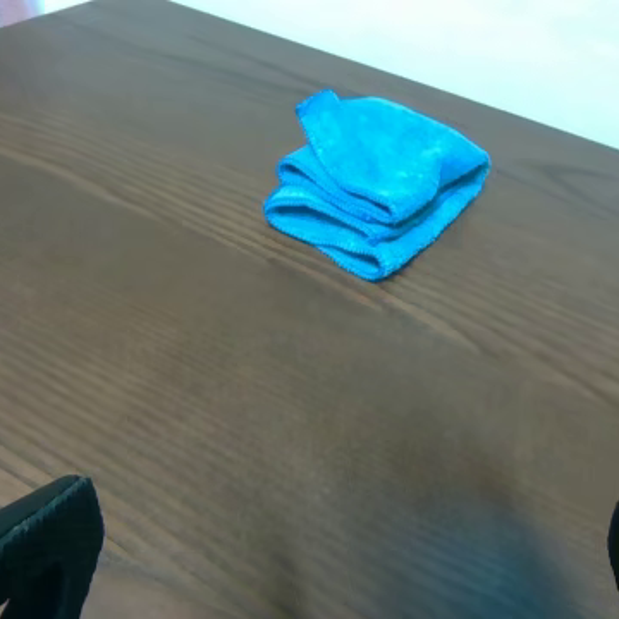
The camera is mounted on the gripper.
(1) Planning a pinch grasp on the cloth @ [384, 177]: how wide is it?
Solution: approximately 114 mm
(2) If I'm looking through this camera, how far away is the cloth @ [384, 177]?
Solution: approximately 364 mm
